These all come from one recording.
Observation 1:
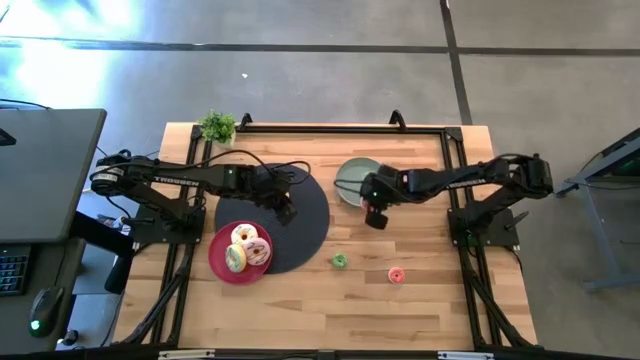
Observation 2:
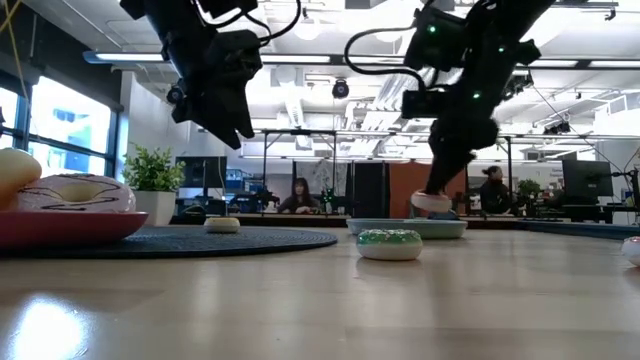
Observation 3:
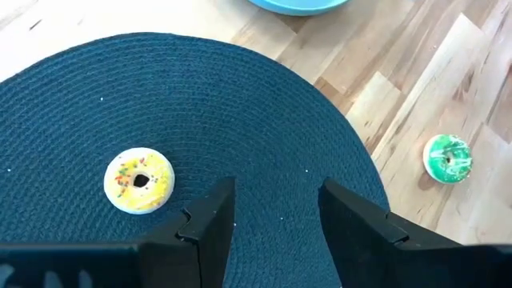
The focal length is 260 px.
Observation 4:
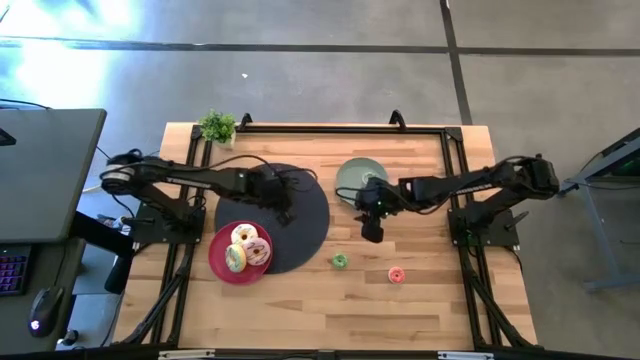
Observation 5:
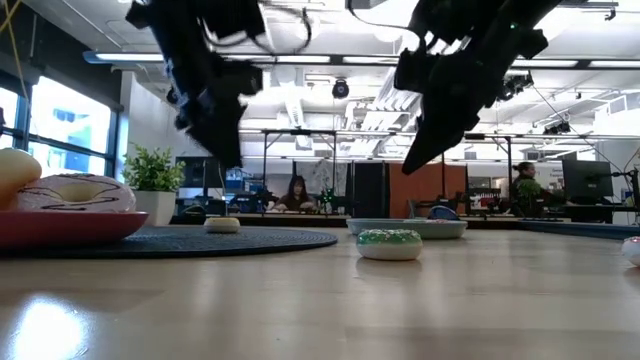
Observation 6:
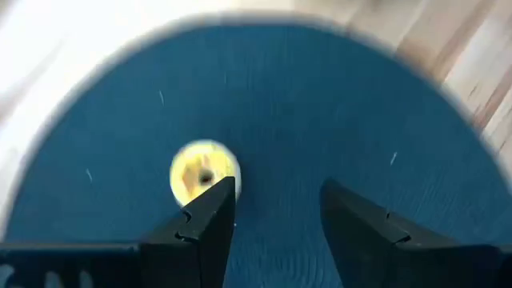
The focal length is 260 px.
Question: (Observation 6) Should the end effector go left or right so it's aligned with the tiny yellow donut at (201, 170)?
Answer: left

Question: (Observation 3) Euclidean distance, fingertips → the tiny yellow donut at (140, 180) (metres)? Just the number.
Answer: 0.138

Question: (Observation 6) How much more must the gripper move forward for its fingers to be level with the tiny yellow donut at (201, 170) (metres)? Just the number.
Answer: 0.071

